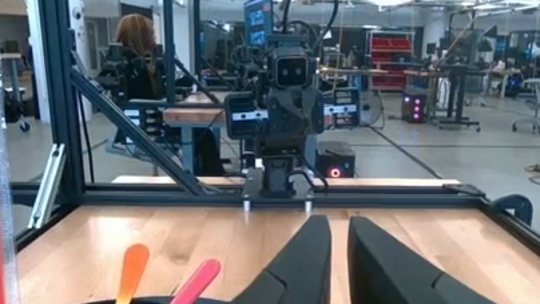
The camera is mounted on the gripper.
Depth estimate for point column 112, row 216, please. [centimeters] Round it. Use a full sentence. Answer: Point column 112, row 216 appears at a camera distance of 76 centimeters.
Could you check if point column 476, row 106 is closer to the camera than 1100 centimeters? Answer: Yes
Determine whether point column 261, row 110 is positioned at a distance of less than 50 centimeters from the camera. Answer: No
